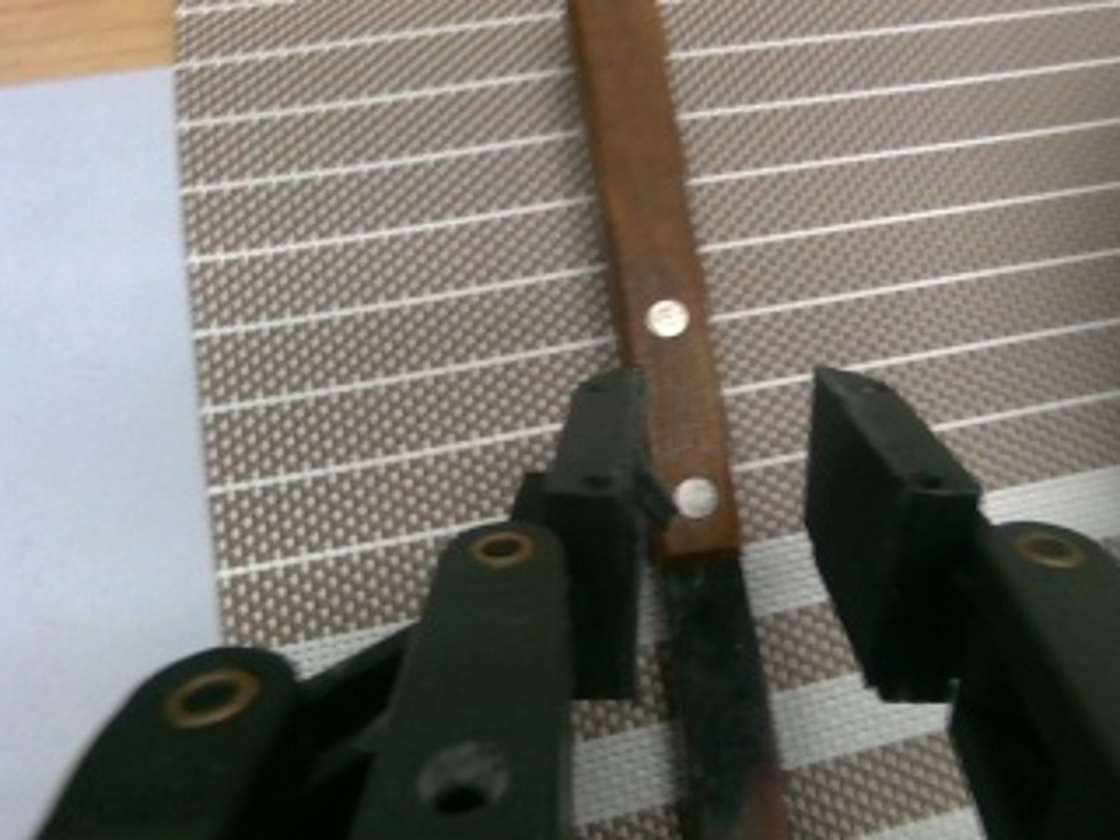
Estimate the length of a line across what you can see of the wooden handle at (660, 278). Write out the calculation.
True size ≈ 1.4 cm
Endpoints: (613, 286), (700, 272)
Size in the image = sqrt((700 - 613)^2 + (286 - 272)^2) = 88 px
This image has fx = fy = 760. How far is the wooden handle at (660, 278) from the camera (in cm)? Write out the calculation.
Depth = focal length * true size / size in the image = 760 * 1.4 / 88 = 12.1 cm
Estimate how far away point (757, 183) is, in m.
0.14
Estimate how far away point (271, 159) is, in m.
0.13
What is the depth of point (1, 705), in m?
0.11
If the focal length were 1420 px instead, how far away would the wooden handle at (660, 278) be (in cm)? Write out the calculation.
Depth = focal length * true size / size in the image = 1420 * 1.4 / 88 = 22.6 cm
